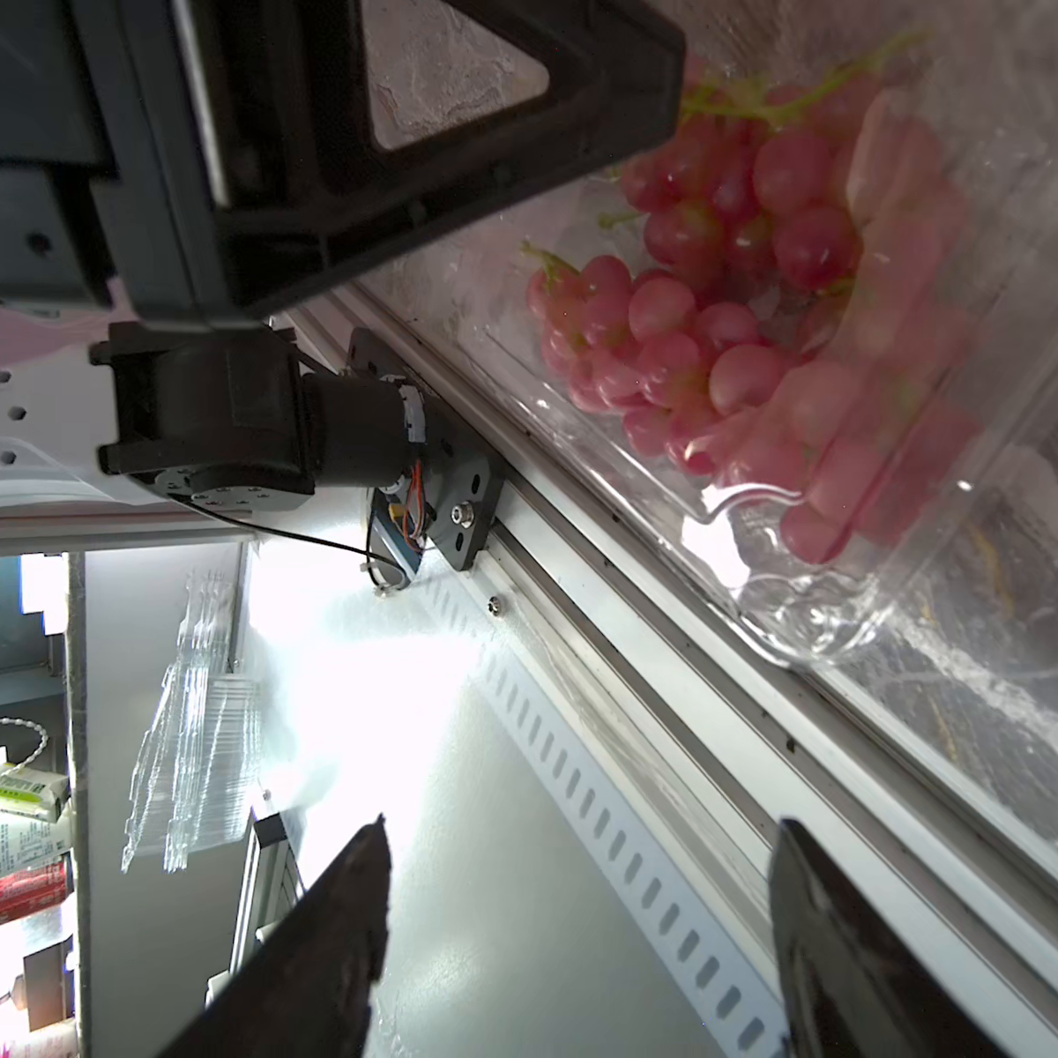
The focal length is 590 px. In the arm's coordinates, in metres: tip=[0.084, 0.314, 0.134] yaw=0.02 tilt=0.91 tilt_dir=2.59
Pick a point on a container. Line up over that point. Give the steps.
Container: at (1031, 126)
Where the gripper would land: (881, 692)
Offset right in the picture: about 0.035 m
Offset up in the picture: about 0.141 m
Picture right, in the arm's axes = (cos(yaw), sin(yaw)) = (cos(0.02), sin(0.02)) = (1.000, 0.020)
Picture up, in the arm's axes = (-sin(yaw), cos(yaw)) = (-0.020, 1.000)
Move = offset right * picture right + offset up * picture up = 0.035 * (1.000, 0.020) + 0.141 * (-0.020, 1.000) = (0.032, 0.142) m
New position = tip + move = (0.084, 0.314) + (0.032, 0.142) = (0.116, 0.456) m
Distance to move = sqrt(0.032^2 + 0.142^2) = 0.146 m
Lined up to begin with (within 0.02 m)? 0.146 >= 0.02, so no
